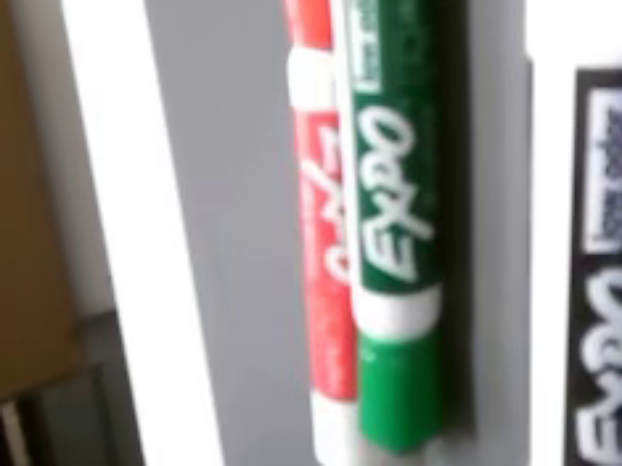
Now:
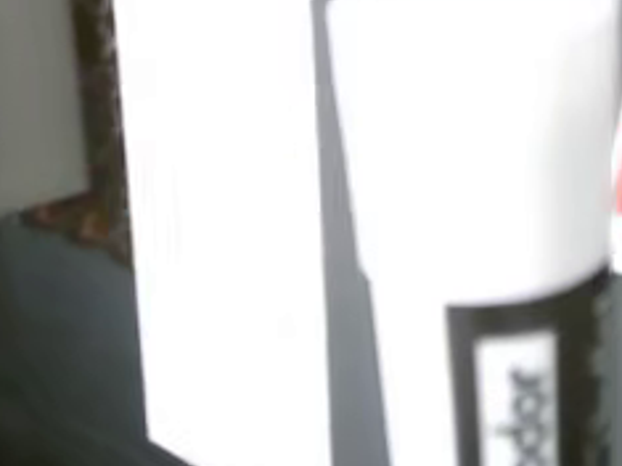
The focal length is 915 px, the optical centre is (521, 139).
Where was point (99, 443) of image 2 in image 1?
out of view
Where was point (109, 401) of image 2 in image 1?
hidden
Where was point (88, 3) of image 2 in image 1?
hidden
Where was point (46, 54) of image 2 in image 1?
hidden
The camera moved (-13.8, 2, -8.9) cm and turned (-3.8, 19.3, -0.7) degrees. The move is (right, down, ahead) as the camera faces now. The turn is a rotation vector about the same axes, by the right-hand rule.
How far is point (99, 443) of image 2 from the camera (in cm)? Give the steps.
Same point in image 1: out of view, so can't triangulate
Depth ~ 189.2 cm
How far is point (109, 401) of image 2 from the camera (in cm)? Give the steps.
Same point in image 1: hidden, so can't triangulate
Depth ~ 181.7 cm
